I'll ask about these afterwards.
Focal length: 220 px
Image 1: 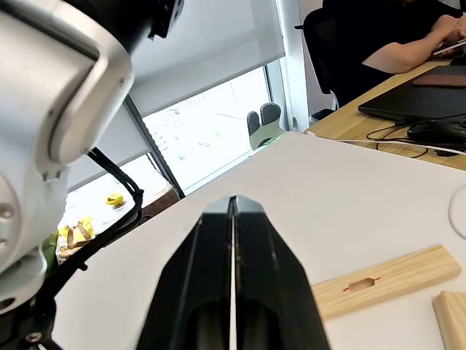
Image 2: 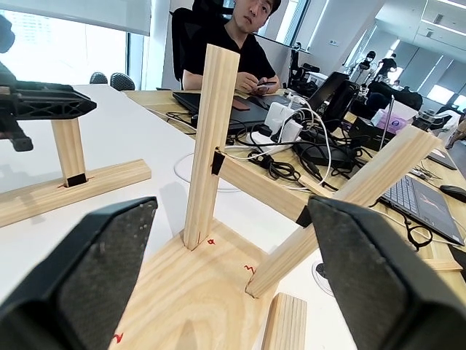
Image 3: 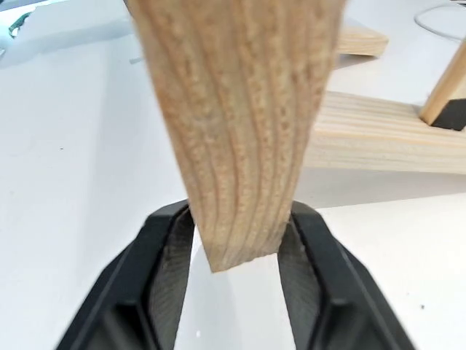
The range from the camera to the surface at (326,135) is 11 centimetres.
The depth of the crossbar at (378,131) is 11 centimetres.
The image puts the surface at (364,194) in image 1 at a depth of 38 centimetres.
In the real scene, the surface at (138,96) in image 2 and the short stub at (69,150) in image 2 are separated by 48 centimetres, point to point.
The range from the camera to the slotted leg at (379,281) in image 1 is 25 centimetres.
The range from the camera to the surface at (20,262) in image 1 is 12 centimetres.
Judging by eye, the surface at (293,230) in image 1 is 37 centimetres from the camera.
